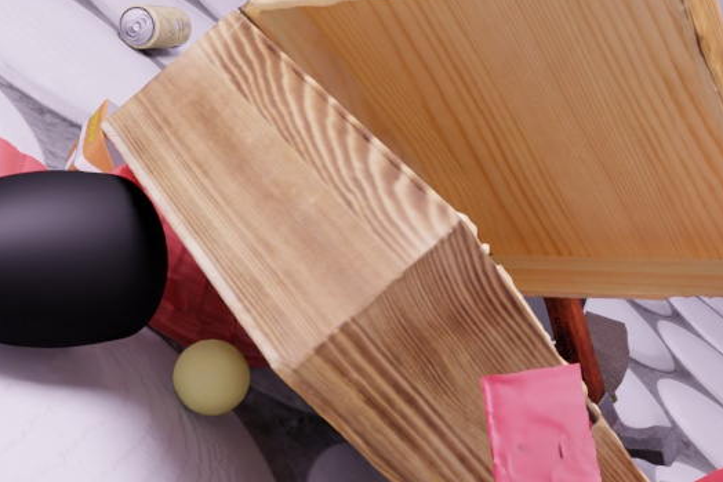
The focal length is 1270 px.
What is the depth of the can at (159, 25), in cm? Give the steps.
Edges: (116, 28), (192, 28)
True size ≈ 6.8 cm
Apparent size = 192 - 116 = 76 px
Distance from the camera = focal length · true size / apparent size = 1270 · 6.8 / 76 = 113.6 cm
